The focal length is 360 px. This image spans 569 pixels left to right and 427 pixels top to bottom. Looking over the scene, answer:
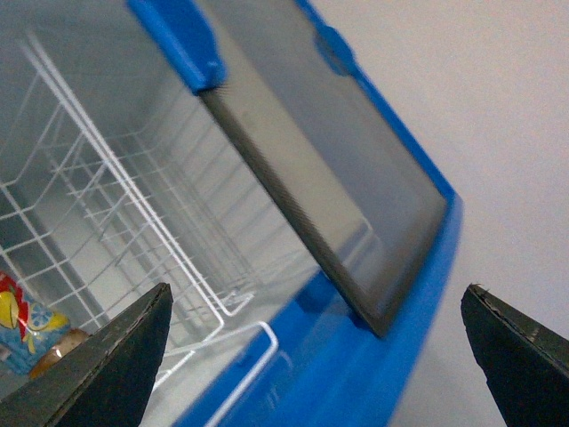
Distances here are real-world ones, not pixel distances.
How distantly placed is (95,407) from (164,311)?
0.030 meters

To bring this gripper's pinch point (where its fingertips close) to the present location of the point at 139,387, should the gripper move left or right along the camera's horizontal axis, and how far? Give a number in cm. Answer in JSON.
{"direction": "left", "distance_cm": 4.2}

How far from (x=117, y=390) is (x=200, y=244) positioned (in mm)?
554

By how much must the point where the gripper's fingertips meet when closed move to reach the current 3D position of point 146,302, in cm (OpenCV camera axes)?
(-4.2, -0.2, -1.3)

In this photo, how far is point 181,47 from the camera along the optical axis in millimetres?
228

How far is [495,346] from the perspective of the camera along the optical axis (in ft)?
0.280

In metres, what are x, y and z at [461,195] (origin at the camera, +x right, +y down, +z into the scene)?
(0.261, -0.033, 0.519)

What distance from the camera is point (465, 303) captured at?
0.324ft

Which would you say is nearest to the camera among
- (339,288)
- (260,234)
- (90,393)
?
(90,393)

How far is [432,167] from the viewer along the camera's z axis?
459 millimetres

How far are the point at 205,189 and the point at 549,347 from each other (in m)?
0.584

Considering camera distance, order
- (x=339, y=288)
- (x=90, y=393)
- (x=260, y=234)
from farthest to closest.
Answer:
1. (x=260, y=234)
2. (x=339, y=288)
3. (x=90, y=393)

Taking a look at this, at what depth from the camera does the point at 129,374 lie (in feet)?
0.256

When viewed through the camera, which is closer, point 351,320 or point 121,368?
point 121,368

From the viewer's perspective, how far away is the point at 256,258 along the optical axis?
601 millimetres

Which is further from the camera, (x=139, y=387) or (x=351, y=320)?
(x=351, y=320)

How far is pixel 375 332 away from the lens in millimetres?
230

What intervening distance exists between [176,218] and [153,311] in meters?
0.551

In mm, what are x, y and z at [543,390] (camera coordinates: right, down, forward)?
(53, 36, 72)

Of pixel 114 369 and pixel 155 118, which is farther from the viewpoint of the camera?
pixel 155 118

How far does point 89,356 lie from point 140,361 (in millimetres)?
14

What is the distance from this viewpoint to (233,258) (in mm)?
618

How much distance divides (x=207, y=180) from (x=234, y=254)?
0.137 m

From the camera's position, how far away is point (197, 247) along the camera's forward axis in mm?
612

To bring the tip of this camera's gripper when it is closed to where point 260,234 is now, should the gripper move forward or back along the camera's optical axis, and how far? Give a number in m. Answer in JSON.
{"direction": "forward", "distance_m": 0.486}

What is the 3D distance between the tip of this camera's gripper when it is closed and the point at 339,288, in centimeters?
13.4

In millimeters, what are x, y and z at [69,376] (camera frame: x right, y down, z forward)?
(-40, 30, 65)
